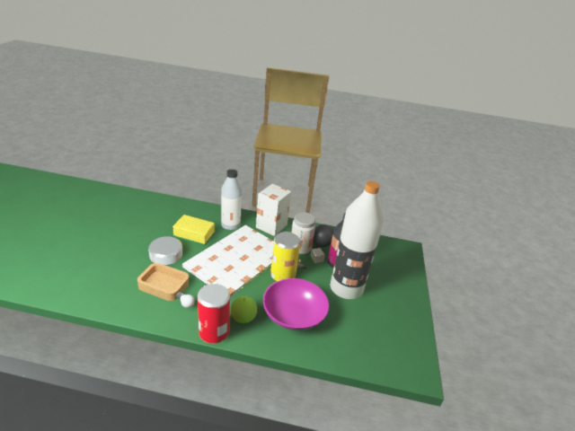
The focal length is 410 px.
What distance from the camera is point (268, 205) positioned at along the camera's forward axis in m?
1.17

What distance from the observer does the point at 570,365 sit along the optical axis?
200.3 cm

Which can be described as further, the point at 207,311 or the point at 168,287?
the point at 168,287

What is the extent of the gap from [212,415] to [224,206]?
759mm

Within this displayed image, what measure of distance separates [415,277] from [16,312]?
6.049ft

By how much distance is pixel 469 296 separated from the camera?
233.5 cm

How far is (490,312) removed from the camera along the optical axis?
7.387 feet

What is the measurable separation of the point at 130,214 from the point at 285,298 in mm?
561

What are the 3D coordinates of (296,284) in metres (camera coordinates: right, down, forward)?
(0.023, 0.170, 1.013)

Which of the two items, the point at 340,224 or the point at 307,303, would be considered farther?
the point at 340,224

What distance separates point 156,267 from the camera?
1032mm

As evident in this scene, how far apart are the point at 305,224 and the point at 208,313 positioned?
1.264 ft

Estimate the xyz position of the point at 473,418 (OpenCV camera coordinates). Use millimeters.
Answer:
(782, 858, 1724)

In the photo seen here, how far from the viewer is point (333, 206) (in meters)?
2.97

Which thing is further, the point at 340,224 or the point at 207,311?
the point at 340,224

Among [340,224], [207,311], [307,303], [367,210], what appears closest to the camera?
[207,311]

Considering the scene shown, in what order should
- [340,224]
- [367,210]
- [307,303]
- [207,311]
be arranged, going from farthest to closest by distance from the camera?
[340,224]
[307,303]
[367,210]
[207,311]

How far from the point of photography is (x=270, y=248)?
115.1 centimetres

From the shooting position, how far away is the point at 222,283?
40.15 inches

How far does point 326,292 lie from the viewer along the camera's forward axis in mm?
1045

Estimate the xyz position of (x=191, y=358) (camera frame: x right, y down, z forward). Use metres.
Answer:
(-0.427, 0.640, 1.825)

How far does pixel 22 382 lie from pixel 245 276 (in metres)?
0.60

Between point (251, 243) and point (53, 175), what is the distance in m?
0.74
